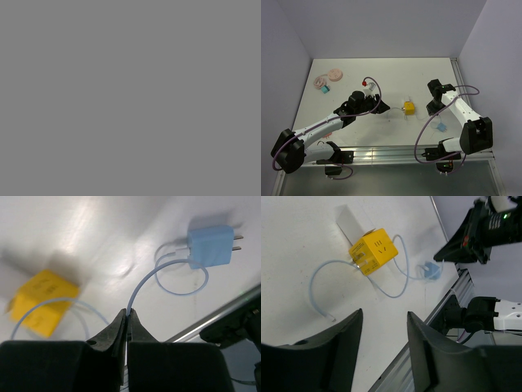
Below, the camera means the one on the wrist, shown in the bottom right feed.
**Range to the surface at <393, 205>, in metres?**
0.416 metres

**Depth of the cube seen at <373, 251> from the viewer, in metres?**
0.275 metres

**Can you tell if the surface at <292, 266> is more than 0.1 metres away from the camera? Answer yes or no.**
Yes

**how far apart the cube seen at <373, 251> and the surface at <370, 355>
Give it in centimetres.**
20.2 centimetres

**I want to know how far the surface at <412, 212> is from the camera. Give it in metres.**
0.470 metres

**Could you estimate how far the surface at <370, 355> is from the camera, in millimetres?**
321 millimetres

